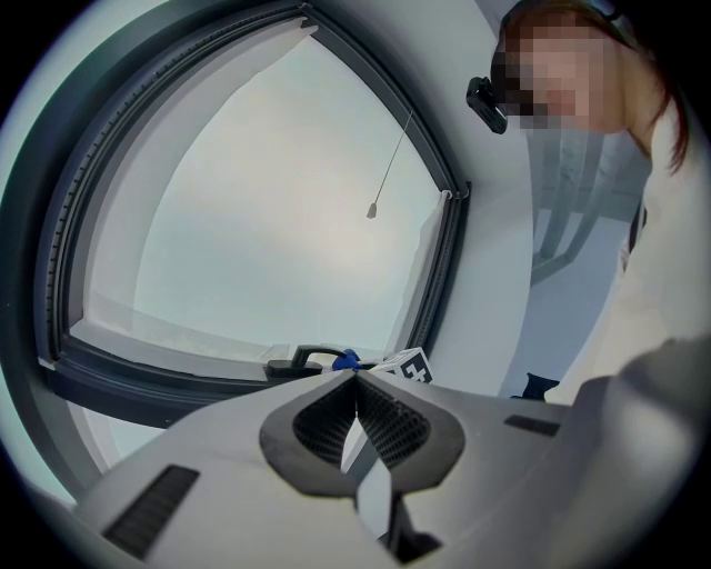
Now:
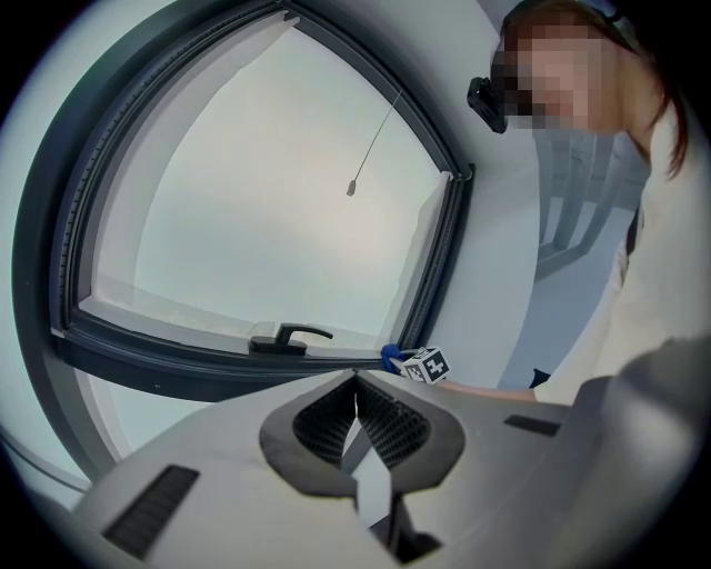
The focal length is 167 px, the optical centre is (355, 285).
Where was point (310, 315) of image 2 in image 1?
[321, 335]
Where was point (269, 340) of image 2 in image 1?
[285, 364]
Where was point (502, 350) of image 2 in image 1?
[502, 359]
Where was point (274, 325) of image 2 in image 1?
[290, 347]
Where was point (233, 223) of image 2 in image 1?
[248, 243]
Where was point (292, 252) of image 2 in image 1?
[308, 273]
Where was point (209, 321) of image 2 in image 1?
[220, 347]
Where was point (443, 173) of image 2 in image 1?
[443, 192]
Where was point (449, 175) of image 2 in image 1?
[448, 193]
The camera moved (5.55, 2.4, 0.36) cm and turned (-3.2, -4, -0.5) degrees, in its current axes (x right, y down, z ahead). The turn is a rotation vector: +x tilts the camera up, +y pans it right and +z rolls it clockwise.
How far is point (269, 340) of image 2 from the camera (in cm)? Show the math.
Match in image 1: (285, 364)
Lens distortion: too large to triangulate
Depth by eye: about 30.1 cm
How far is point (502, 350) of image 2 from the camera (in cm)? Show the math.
Match in image 1: (502, 359)
Lens distortion: too large to triangulate
Depth by eye: about 36.0 cm
